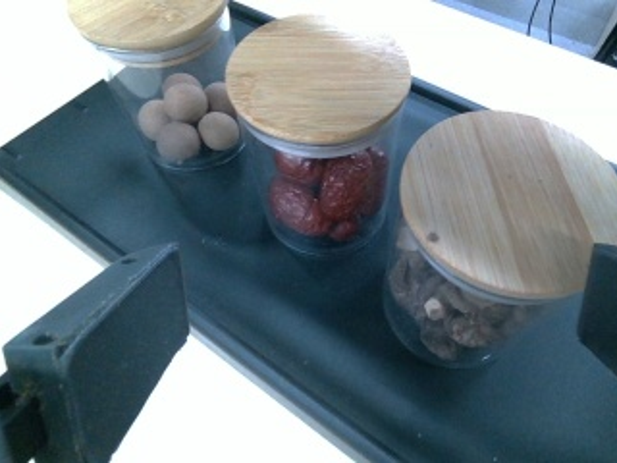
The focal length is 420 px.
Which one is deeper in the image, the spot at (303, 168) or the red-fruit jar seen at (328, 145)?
The spot at (303, 168).

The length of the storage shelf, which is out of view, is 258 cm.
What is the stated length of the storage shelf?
258 cm.

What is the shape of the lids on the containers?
The lids are round, flat discs.

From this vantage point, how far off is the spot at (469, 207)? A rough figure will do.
12 cm.

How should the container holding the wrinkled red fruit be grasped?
Gently, around its glass sides.

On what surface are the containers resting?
They are resting on a dark tray with raised edges.

